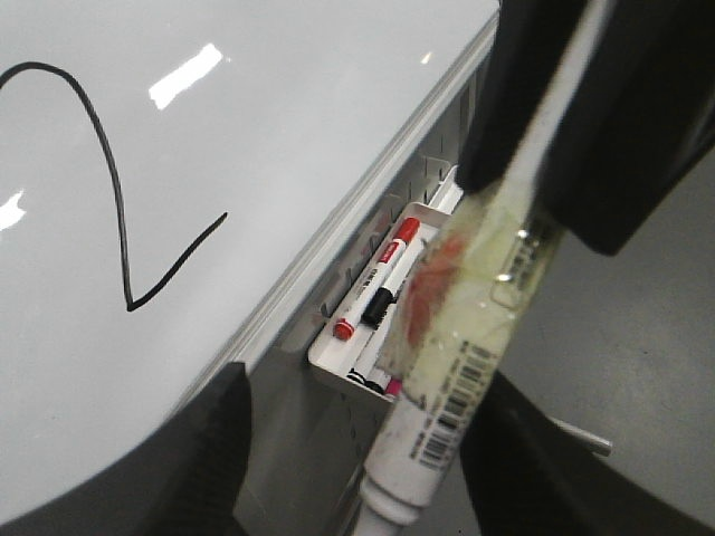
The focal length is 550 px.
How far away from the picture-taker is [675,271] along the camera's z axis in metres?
1.317

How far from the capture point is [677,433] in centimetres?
106.0

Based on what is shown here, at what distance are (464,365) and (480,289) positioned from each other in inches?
0.54

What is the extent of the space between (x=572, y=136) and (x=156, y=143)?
20.3 centimetres

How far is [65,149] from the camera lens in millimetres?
224

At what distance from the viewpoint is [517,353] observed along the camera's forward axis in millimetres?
1196

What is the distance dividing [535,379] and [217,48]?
1.045 meters

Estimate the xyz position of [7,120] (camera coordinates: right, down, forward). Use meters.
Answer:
(-0.134, -0.048, 0.212)

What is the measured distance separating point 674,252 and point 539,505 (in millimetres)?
1479

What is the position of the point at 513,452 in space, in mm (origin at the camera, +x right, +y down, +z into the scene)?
(24, 32, 86)

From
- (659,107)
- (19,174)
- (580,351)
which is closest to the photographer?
(659,107)

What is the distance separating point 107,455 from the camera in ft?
0.714

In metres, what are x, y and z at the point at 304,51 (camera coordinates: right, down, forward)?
(-0.032, -0.114, 0.325)

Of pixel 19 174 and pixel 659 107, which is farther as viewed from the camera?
pixel 19 174

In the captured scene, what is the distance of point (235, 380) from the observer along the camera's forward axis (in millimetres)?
100

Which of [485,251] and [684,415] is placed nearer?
[485,251]

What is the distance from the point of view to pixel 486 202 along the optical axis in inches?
4.11

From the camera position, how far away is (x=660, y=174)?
0.091 m

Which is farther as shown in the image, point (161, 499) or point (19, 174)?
point (19, 174)

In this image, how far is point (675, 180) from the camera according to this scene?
0.093 m

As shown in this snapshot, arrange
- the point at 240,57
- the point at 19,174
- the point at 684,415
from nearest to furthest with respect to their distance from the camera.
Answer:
the point at 19,174, the point at 240,57, the point at 684,415

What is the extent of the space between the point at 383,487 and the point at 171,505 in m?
0.042
